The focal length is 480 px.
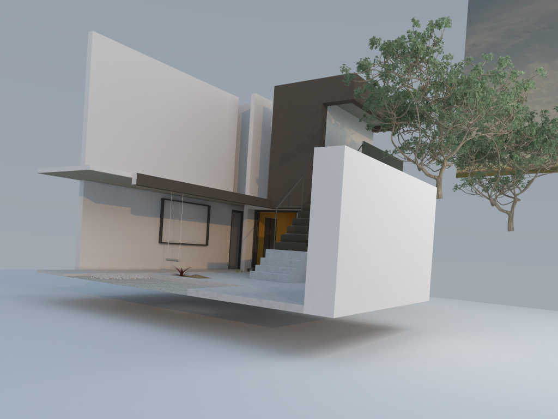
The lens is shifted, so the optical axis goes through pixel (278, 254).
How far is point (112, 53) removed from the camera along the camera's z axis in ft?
39.9

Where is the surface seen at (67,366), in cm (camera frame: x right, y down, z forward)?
(-249, 131, 568)

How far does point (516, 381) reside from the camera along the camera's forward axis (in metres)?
6.35

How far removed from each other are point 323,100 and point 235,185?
188 inches

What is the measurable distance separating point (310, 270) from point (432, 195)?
4244mm

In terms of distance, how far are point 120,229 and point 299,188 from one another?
520 cm

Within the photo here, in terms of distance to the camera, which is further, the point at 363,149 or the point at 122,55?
the point at 363,149

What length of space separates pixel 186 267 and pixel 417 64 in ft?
28.1

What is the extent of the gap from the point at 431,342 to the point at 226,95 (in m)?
10.7

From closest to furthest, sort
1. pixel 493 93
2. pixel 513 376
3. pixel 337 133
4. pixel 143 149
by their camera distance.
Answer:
1. pixel 513 376
2. pixel 493 93
3. pixel 143 149
4. pixel 337 133

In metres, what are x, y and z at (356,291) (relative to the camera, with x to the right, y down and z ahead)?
(1.14, 0.53, 7.11)

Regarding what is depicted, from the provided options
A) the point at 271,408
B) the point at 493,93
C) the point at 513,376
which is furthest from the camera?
the point at 493,93

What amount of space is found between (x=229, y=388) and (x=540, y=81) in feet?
71.9

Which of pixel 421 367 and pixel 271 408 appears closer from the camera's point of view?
pixel 271 408

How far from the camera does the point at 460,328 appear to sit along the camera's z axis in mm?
10733

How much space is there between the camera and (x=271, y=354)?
7.00m

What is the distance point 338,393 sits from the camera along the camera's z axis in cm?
531

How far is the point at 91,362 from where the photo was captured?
5918mm

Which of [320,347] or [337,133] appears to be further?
[337,133]

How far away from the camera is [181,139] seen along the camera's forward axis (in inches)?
561

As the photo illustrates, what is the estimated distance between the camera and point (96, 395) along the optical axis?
4.72m

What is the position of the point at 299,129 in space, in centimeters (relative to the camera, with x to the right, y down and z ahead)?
(62, -372, 1428)

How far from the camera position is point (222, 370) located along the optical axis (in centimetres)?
595
